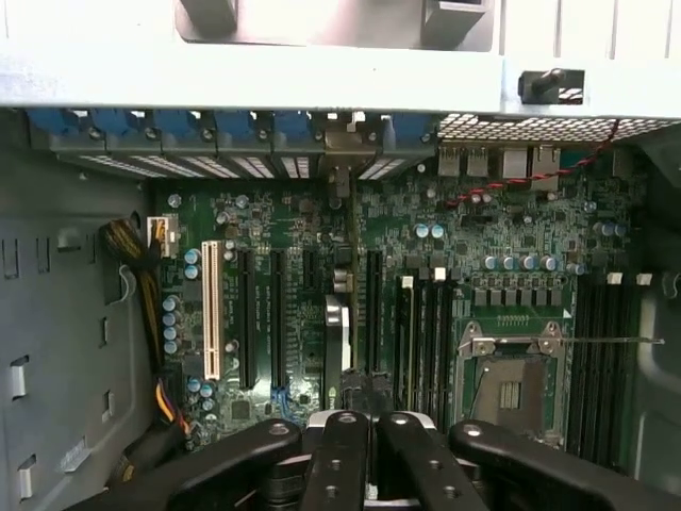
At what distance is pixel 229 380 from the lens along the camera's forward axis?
27.5 cm

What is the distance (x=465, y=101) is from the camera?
0.391 ft

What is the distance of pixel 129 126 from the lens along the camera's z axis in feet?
0.472

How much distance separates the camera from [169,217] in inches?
9.79

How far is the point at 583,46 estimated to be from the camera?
11.44 inches

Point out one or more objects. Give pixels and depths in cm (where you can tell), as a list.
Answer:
- gpu (353,244)
- motherboard (266,225): 26.8 cm

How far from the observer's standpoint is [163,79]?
11.3cm

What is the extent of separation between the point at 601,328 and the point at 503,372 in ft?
0.242

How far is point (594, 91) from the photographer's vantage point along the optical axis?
4.80 inches

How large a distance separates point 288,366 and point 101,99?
0.203m

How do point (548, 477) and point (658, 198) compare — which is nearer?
point (548, 477)

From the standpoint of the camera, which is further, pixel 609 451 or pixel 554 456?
pixel 609 451

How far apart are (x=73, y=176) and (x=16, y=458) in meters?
0.113

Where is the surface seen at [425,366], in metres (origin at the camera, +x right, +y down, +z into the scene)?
(0.057, 0.071, 0.281)

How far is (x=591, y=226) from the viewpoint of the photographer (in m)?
0.282

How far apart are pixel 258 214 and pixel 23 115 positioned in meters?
0.135

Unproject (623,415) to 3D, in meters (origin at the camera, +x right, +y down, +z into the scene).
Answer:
(0.201, 0.110, 0.294)
